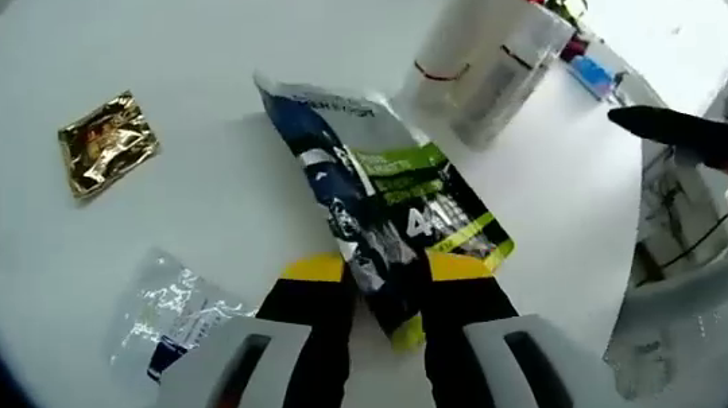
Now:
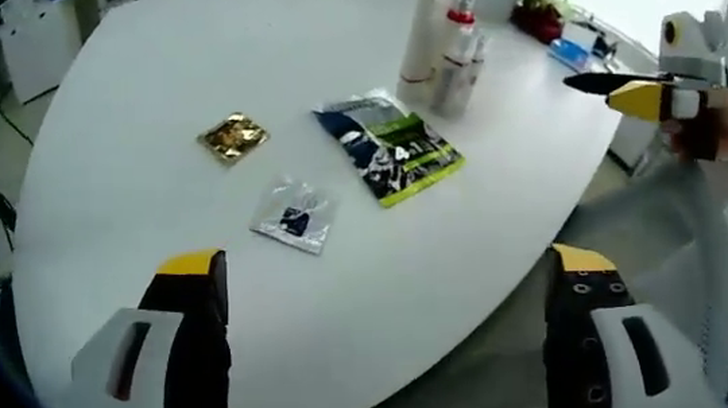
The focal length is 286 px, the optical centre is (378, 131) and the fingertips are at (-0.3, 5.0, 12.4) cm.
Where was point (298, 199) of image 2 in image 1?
[185, 323]
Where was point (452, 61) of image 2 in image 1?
[516, 58]
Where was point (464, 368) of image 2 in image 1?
out of view
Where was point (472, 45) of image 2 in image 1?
[554, 38]
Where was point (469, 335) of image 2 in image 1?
out of view
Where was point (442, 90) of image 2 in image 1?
[486, 102]
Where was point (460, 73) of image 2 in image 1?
[523, 80]
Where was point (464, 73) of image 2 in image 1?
[526, 81]
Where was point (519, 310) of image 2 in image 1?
out of view
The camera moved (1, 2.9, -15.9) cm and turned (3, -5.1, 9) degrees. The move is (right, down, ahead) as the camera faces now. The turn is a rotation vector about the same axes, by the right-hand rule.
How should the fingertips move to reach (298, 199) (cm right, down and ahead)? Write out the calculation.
Match in image 1: (185, 323)
Lens distortion: too large to triangulate
Depth by eye ≈ 23.8 cm
Right of the camera ≈ -7.0 cm
Down from the camera ≈ 6.0 cm
From the fingertips = (right, down, depth) - fingertips = (-7.0, 6.0, 23.8) - (-0.3, 5.0, 12.4) = (-6.7, 1.0, 11.4) cm
Between the fingers? no
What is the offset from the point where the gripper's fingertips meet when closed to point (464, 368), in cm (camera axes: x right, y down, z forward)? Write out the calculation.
Match in image 1: out of view, so can't triangulate
Depth by eye ≈ 14.5 cm
Right of the camera ≈ 6.2 cm
Down from the camera ≈ 17.1 cm
From the fingertips = (right, down, depth) - fingertips = (6.2, 17.1, 14.5) - (-0.3, 5.0, 12.4) = (6.5, 12.1, 2.1) cm
Between the fingers? no
